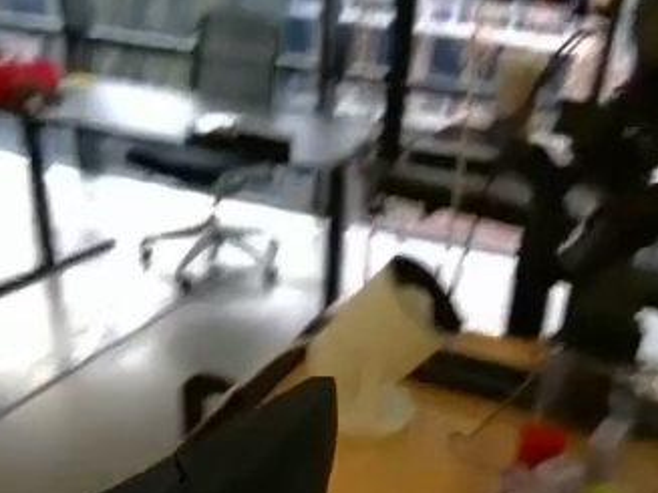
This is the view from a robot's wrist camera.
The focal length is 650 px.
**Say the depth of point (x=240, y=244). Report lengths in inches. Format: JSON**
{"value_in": 126.6}

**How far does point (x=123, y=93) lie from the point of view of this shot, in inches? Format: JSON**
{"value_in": 111.0}

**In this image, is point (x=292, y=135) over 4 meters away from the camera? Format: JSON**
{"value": false}

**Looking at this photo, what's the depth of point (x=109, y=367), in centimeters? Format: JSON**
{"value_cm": 237.9}

